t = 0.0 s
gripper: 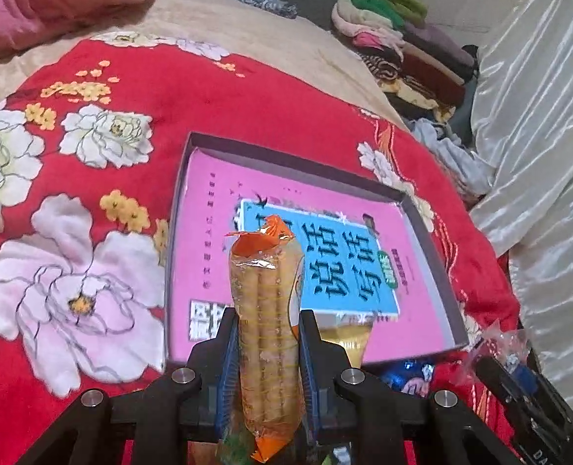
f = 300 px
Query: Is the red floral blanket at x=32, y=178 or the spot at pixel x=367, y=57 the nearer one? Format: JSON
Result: {"result": "red floral blanket at x=32, y=178"}
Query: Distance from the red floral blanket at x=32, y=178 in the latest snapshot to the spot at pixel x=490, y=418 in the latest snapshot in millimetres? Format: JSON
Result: {"result_mm": 552}
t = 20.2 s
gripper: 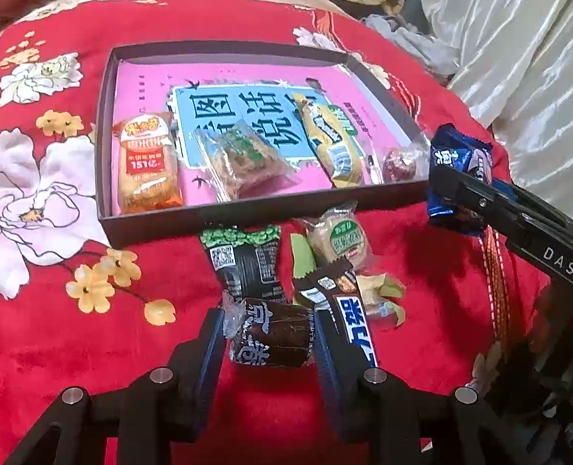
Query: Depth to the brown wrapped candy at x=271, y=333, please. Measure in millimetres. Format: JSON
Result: {"result_mm": 107}
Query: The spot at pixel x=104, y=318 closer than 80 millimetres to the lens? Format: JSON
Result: {"result": false}
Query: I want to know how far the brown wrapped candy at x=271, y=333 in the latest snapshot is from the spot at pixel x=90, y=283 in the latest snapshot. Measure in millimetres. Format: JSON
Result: {"result_mm": 108}
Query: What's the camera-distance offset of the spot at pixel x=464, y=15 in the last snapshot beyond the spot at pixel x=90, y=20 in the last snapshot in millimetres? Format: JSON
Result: {"result_mm": 864}
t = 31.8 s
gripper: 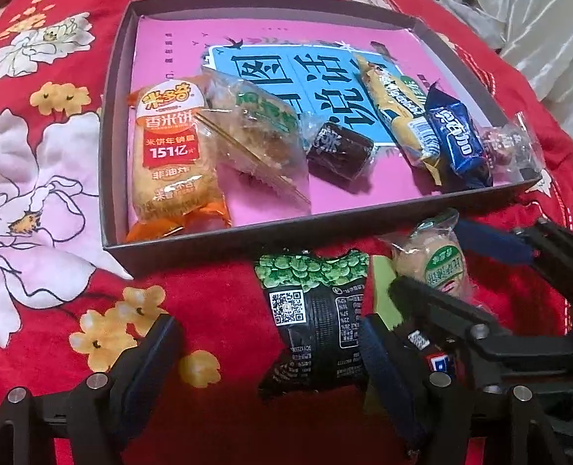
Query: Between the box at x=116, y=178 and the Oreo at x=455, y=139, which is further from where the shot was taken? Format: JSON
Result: {"result": "Oreo"}
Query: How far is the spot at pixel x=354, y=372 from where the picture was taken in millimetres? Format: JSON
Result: {"result_mm": 116}
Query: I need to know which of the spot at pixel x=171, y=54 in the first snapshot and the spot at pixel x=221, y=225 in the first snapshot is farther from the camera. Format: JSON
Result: {"result": "spot at pixel x=171, y=54 in the first snapshot"}
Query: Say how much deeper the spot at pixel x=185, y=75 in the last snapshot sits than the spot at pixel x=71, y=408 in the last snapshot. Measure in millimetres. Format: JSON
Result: {"result_mm": 127}
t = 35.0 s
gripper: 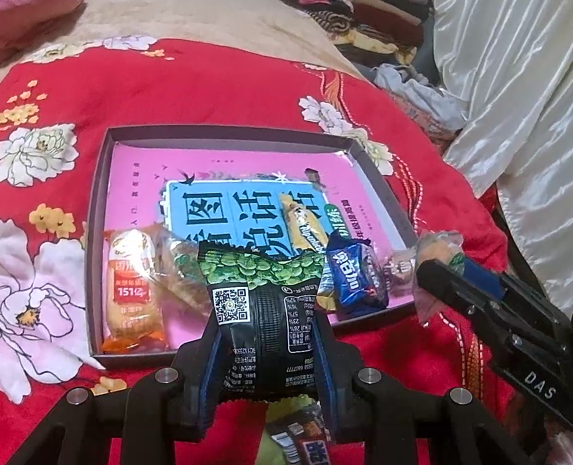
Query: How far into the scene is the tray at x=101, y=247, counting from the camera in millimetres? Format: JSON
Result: {"result_mm": 195}
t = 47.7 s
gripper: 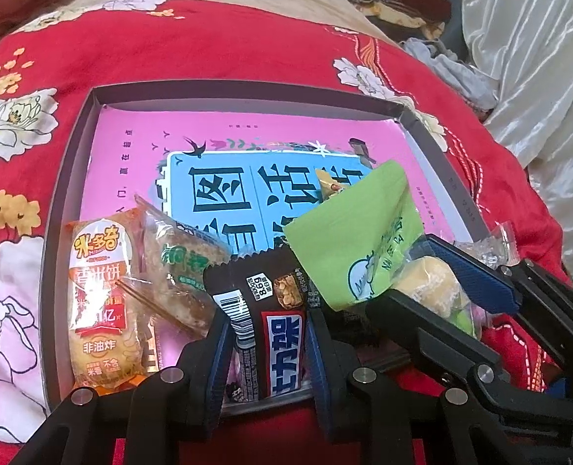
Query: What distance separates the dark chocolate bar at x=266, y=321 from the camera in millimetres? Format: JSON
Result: {"result_mm": 106}
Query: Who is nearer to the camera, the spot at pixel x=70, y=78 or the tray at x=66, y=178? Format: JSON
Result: {"result": "tray at x=66, y=178"}
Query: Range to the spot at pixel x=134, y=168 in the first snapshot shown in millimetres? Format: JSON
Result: {"result_mm": 244}
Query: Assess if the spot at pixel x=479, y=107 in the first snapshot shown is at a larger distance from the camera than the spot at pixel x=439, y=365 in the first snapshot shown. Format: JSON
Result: {"result": true}
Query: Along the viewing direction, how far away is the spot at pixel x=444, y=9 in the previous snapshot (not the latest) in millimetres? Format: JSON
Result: {"result_mm": 1267}
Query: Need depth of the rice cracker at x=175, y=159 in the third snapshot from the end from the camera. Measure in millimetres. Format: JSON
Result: {"result_mm": 123}
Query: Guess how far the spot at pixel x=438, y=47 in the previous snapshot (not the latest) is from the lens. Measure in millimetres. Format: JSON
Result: {"result_mm": 1412}
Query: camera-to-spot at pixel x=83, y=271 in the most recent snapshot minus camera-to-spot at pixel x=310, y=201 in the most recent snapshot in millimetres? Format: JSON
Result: {"result_mm": -92}
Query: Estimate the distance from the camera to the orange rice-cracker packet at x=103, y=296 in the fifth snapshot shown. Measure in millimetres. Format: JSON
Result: {"result_mm": 117}
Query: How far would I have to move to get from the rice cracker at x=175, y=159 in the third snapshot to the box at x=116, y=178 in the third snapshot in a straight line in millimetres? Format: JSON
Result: {"result_mm": 29}
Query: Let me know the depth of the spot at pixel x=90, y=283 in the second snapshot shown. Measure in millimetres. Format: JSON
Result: {"result_mm": 141}
